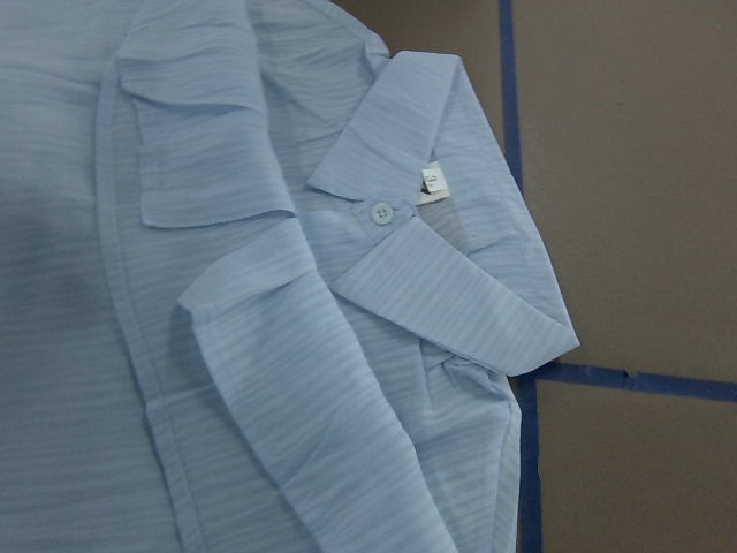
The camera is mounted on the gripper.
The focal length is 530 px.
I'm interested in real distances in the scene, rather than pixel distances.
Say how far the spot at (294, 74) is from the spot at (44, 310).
approx. 0.197 m
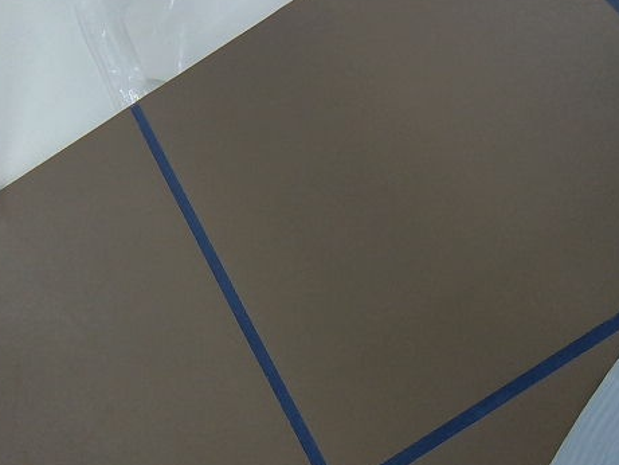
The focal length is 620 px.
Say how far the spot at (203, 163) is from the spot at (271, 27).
approx. 0.147 m
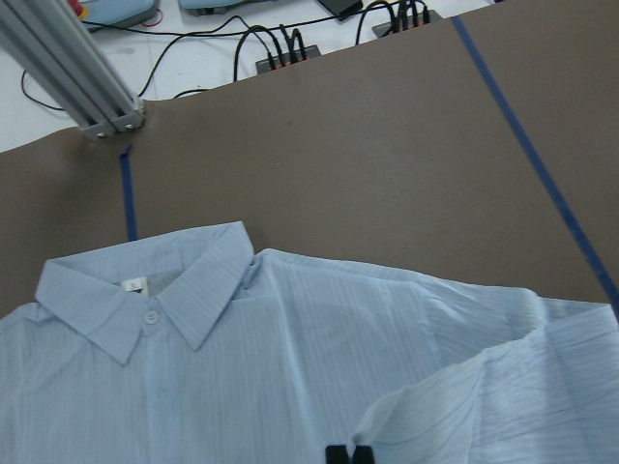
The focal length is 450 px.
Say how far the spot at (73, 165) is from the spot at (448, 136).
approx. 0.405 m
